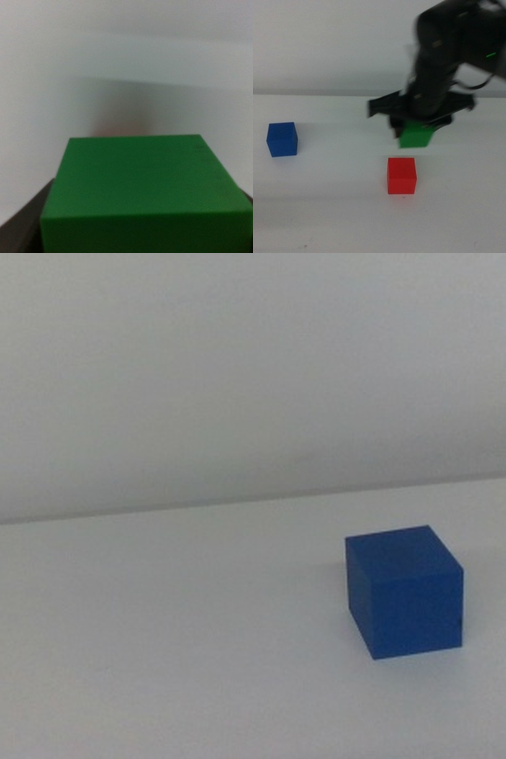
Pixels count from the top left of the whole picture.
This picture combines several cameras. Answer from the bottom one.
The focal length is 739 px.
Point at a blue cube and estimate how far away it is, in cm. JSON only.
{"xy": [403, 592], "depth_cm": 39.0}
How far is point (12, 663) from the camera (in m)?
0.436
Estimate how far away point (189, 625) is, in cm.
44.8
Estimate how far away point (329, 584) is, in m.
0.472
